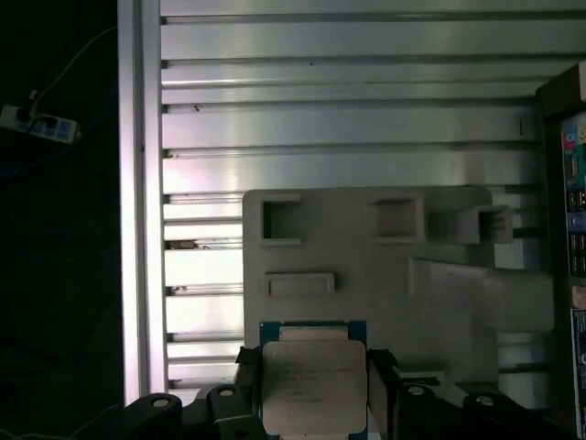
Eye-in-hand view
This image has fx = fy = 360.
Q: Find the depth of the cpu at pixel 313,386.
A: approx. 14.1 centimeters
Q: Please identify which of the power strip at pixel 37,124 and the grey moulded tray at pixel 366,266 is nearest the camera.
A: the grey moulded tray
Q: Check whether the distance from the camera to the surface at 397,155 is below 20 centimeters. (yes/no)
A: no
